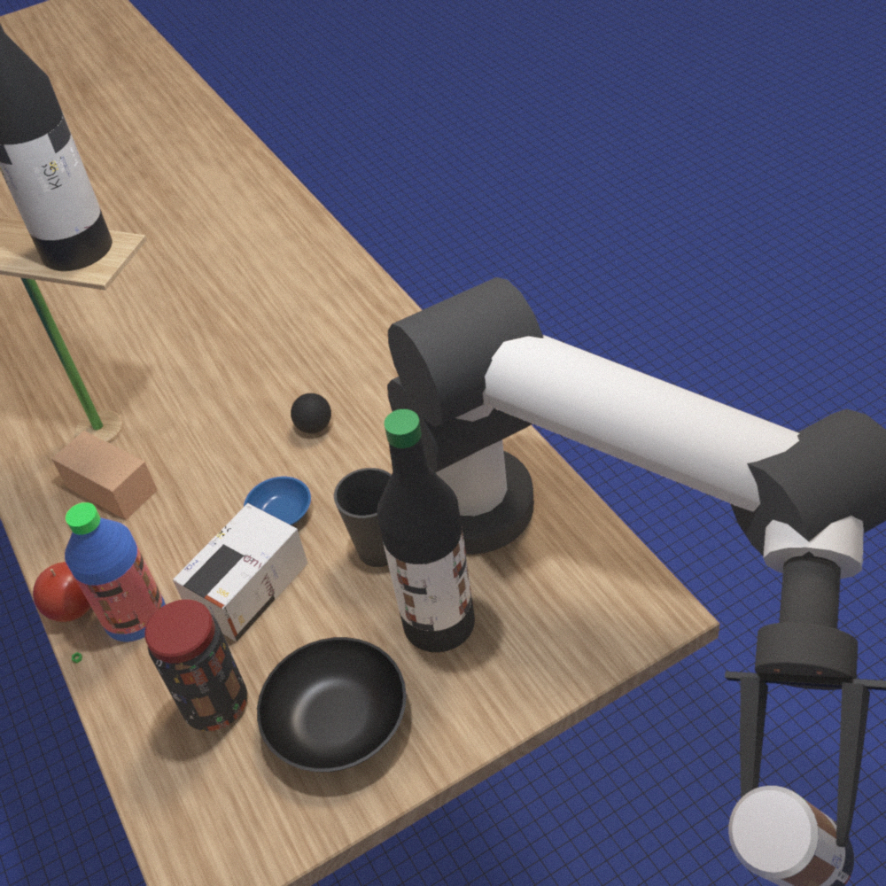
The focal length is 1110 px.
1. Report the depth value at the box at pixel (104, 474).
4.2 feet
2. How far from the ball at pixel (310, 413) is the jar at pixel (196, 664)?
1.3 feet
3. What is the distance between the camera and the bottle at pixel (423, 543)?
3.3 feet
4. The ball at pixel (310, 413) closer than 5.5 feet to the lens? Return a boolean.
True
5. For this image, determine the depth of the jar at pixel (196, 664).
3.3 feet
